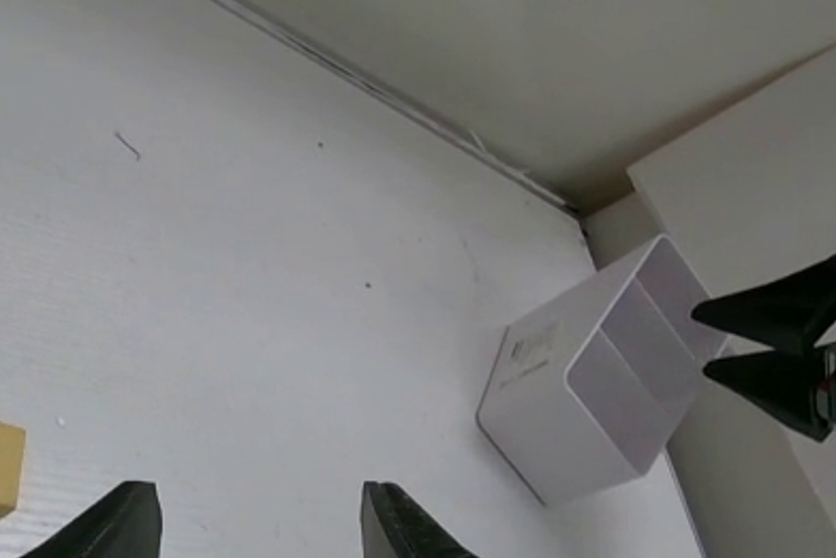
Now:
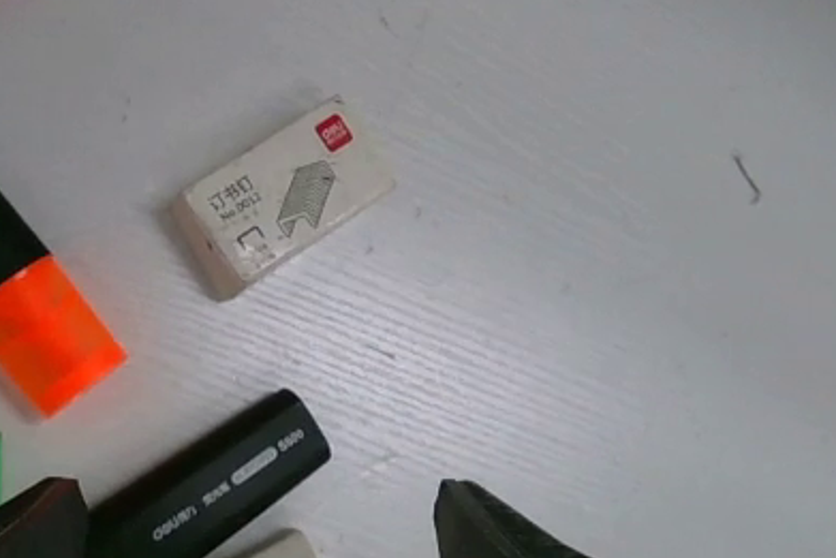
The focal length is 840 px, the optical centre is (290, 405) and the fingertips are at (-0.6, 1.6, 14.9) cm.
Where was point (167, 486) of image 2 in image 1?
out of view
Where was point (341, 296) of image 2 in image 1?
out of view
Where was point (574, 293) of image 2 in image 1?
[45, 219]
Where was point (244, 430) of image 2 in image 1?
out of view
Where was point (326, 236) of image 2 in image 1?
out of view
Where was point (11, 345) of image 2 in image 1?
out of view
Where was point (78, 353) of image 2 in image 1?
out of view
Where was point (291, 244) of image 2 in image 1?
out of view
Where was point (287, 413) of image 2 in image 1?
out of view
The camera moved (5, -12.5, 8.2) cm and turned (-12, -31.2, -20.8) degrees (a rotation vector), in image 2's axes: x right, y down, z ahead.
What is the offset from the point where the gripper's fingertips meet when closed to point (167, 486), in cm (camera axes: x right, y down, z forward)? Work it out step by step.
Same point in image 1: out of view, so can't triangulate
Depth by eye: about 21.1 cm
Right of the camera = (x - centre x) * depth / focal length = (167 - 290) * 21.1 / 840 = -3.1 cm
Down from the camera = (y - centre y) * depth / focal length = (486 - 405) * 21.1 / 840 = 2.0 cm
Offset = (right, down, depth) - fingertips = (-3.1, 2.0, 21.1) - (-0.6, 1.6, 14.9) = (-2.5, 0.4, 6.2) cm
Between the fingers? no
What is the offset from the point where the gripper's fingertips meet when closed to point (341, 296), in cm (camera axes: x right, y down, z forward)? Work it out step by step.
Same point in image 1: out of view, so can't triangulate
Depth by eye: about 24.1 cm
Right of the camera = (x - centre x) * depth / focal length = (341 - 290) * 24.1 / 840 = 1.5 cm
Down from the camera = (y - centre y) * depth / focal length = (296 - 405) * 24.1 / 840 = -3.1 cm
Offset = (right, down, depth) - fingertips = (1.5, -3.1, 24.1) - (-0.6, 1.6, 14.9) = (2.1, -4.7, 9.2) cm
Between the fingers? no
